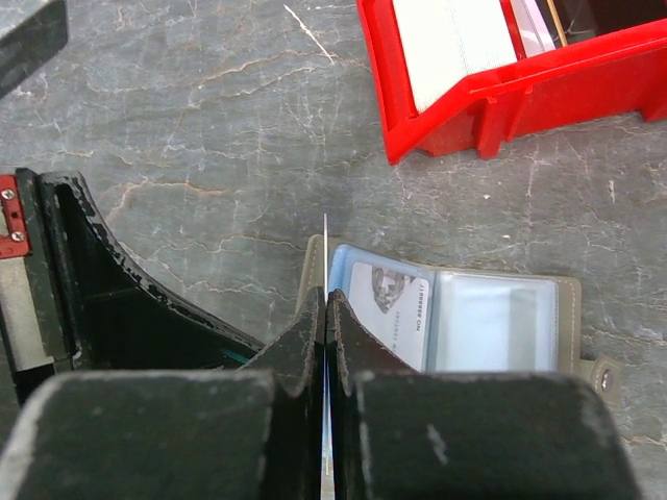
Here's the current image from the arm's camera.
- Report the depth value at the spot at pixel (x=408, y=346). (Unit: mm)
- 219 mm
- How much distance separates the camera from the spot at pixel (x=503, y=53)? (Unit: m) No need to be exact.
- 0.19 m
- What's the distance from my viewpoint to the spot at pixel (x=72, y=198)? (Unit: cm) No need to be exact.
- 11 cm
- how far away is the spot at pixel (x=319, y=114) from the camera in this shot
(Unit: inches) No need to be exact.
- 11 in
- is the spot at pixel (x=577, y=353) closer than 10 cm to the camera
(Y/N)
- N
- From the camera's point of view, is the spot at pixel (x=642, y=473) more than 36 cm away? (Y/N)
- N
